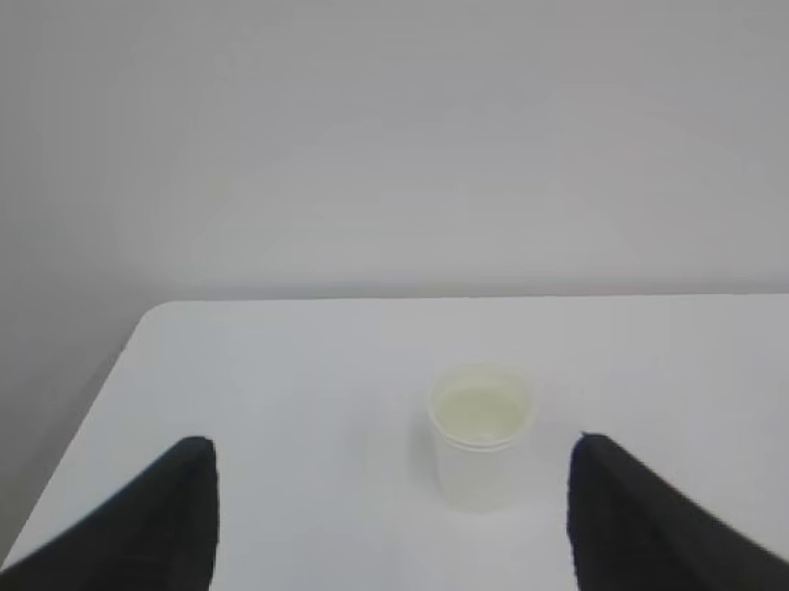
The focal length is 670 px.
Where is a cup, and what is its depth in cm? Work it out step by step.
Location: (480, 402)
Endpoints: (474, 364), (496, 508)
Apparent span = √((496 − 474)² + (508 − 364)²) = 146 px
Physical span ≈ 10.0 cm
Depth = focal length × physical span / apparent span = 670 × 10.0 / 146 = 45.9 cm
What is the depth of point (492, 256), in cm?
65.7
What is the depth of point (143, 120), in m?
0.58
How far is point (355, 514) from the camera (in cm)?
46.4
